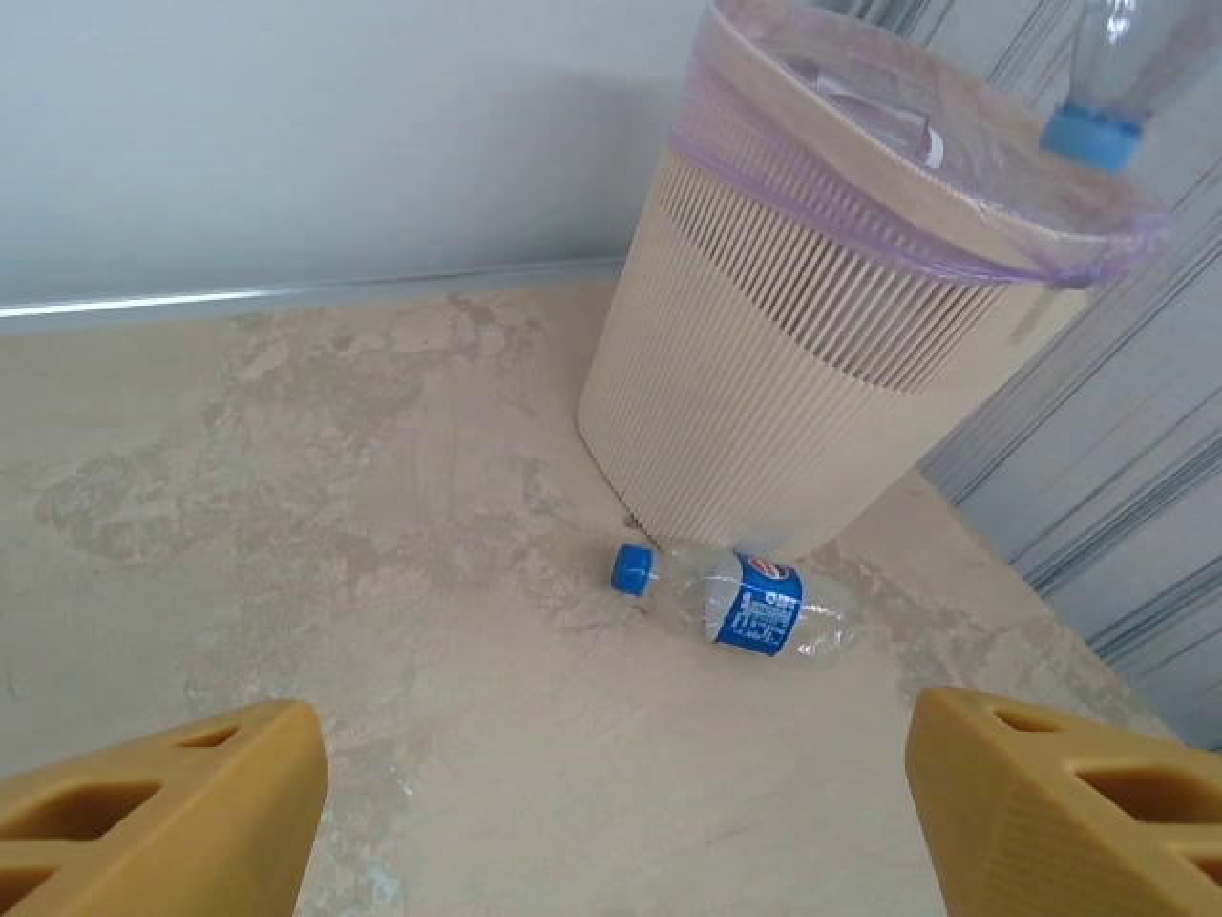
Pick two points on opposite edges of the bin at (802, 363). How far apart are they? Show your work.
Physical size ≈ 23.6 cm
Opposite edges: (634, 240), (1023, 364)
Apparent size = √((1023 − 634)² + (364 − 240)²) = 408 px
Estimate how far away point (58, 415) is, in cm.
43.7
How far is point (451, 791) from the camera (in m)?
0.37
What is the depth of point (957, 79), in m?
0.50
